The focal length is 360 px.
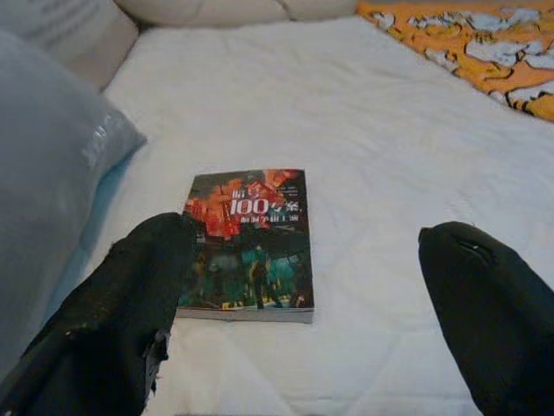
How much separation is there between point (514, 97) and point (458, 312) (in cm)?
69.8

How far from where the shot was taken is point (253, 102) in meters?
0.67

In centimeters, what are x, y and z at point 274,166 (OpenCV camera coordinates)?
(-0.4, -5.8, 50.3)

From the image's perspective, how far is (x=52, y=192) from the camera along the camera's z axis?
12.68 inches

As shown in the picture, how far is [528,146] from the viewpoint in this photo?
0.53 metres

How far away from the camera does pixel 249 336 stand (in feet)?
1.01

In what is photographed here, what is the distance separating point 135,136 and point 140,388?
518 millimetres

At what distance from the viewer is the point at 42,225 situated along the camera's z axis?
11.94 inches

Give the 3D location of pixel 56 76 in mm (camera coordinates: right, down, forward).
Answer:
(-244, -146, 398)

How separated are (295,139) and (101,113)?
272 mm

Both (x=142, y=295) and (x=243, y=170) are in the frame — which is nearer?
(x=142, y=295)

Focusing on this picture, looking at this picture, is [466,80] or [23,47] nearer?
[23,47]

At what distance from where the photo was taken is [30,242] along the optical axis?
0.946 ft

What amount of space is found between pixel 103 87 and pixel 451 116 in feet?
2.14

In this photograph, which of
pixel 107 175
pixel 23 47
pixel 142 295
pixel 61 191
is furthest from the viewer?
pixel 107 175

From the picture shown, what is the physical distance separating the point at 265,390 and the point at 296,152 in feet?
1.10

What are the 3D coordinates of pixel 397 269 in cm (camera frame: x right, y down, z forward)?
(12.1, 6.2, 36.0)

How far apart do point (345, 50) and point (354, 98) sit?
0.914 feet

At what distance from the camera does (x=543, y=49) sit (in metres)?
0.81

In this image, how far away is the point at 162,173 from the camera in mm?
492

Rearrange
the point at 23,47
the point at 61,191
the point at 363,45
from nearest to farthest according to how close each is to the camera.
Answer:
the point at 61,191 < the point at 23,47 < the point at 363,45

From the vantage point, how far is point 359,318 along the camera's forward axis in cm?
31.9

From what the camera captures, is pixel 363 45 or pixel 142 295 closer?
pixel 142 295
